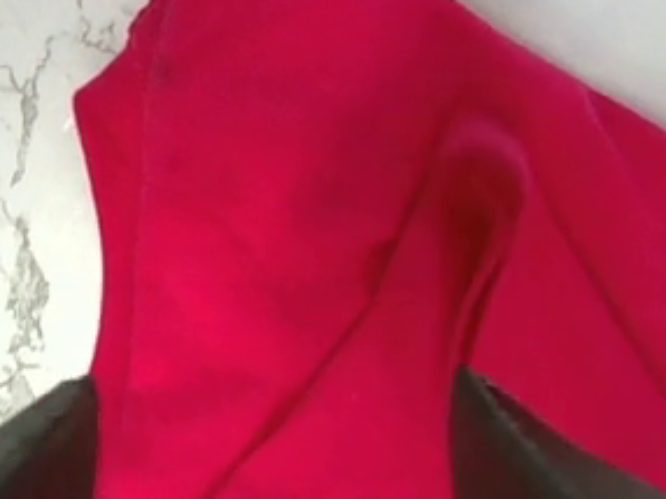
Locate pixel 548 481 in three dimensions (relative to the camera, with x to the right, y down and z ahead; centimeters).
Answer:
(2.3, 2.5, 9.9)

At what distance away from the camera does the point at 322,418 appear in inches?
8.54

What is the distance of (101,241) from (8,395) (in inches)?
2.02

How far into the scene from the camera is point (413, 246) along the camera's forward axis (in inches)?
8.43

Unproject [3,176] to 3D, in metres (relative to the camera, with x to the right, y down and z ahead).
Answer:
(-0.084, -0.019, 0.229)

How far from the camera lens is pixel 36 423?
0.118 m

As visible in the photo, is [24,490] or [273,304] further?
[273,304]

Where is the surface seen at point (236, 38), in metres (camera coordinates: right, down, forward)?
(-0.022, -0.048, 0.211)

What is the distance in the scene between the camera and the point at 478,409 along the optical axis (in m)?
0.127

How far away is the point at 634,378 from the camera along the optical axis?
8.39 inches

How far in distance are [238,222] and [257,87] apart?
0.031 m

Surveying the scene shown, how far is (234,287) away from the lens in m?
0.216

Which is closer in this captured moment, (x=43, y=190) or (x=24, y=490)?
(x=24, y=490)

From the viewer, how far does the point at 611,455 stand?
0.701 feet

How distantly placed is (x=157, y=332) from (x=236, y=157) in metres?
0.047

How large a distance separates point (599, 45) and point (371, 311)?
0.080 metres

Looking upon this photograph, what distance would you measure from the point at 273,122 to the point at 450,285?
56 millimetres

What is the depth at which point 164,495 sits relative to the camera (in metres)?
0.232

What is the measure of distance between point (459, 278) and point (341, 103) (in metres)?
0.049

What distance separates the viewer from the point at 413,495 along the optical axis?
0.728 feet

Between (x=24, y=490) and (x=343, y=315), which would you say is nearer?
(x=24, y=490)
